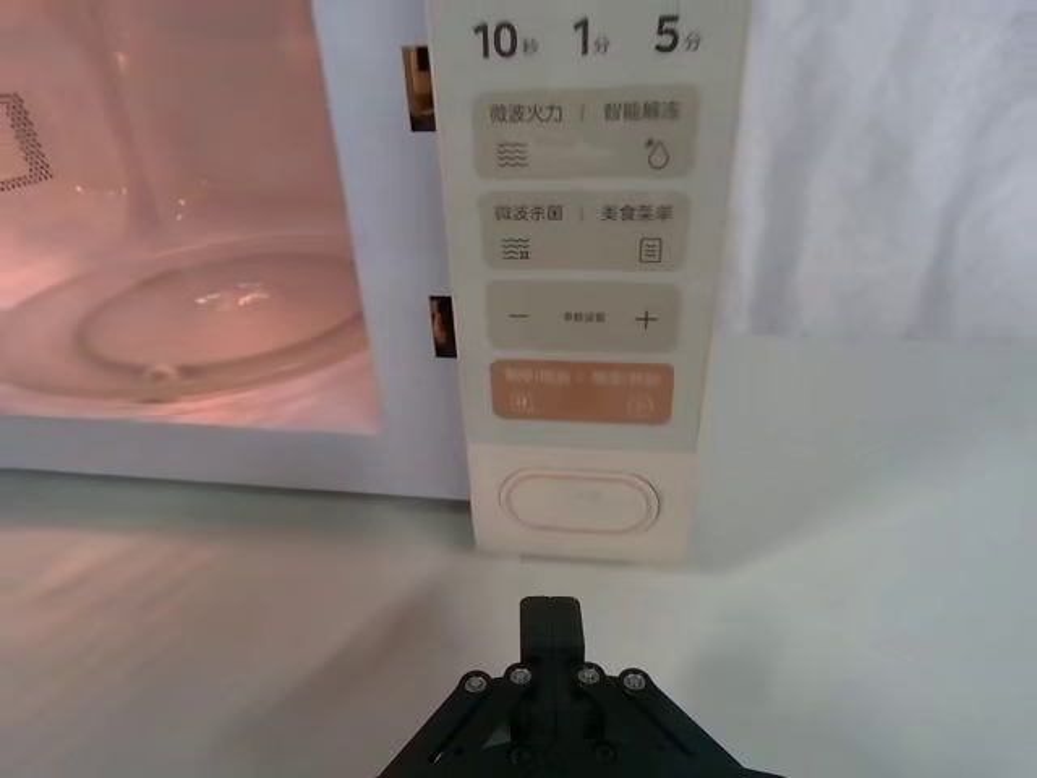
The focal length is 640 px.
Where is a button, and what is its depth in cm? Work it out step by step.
Position in the image: (548, 501)
Edge pixels: (500, 497), (657, 506)
Size in pixels = sqrt((657 - 500)**2 + (506 - 497)**2) = 157 px
Real size ~ 5.7 cm
Depth = focal length * real size / size in pixels = 640 * 5.7 / 157 = 23.2 cm
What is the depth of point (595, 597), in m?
0.249
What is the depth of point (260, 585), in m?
0.258
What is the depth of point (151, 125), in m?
0.482
